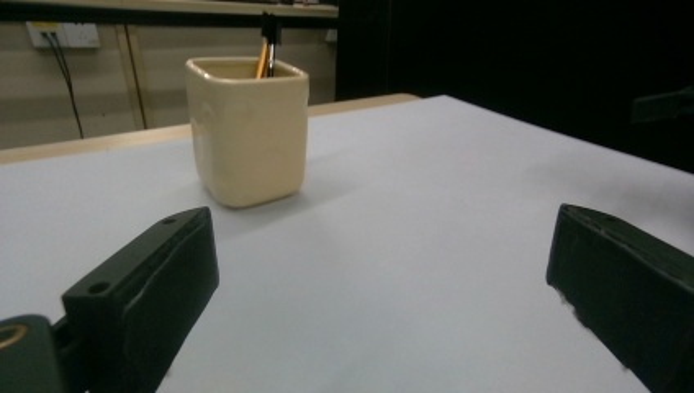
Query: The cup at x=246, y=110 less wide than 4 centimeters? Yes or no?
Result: No
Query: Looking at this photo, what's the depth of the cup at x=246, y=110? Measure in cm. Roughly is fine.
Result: 26 centimeters
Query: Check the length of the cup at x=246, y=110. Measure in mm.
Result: 136 millimeters
